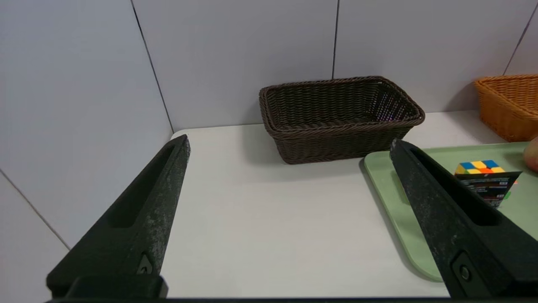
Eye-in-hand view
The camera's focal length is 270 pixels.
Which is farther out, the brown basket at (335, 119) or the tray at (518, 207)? the brown basket
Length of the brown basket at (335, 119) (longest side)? 11.6 inches
